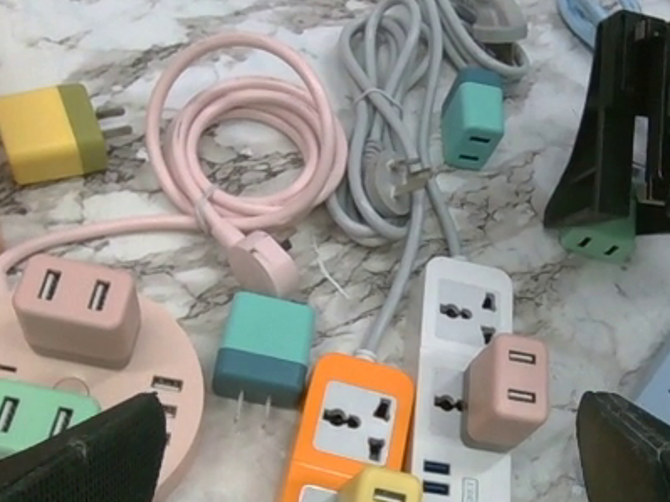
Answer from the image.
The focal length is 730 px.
1. Suppose a cable pulls the plug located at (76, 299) and the teal cube charger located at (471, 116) toward the lens at the same speed. Does the teal cube charger arrive first?
1) no 2) yes
1)
2. If only the left half of the picture were kept, would the plug be cropped out?
1) yes 2) no
2)
3. If a cloth is pulled across the picture starting from the right edge, which gets covered first: the plug or the white power strip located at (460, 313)?
1) the plug 2) the white power strip
2)
4. Which has less clearance from the photo's top edge, the teal cube charger or the white power strip?
1) the white power strip 2) the teal cube charger
2)
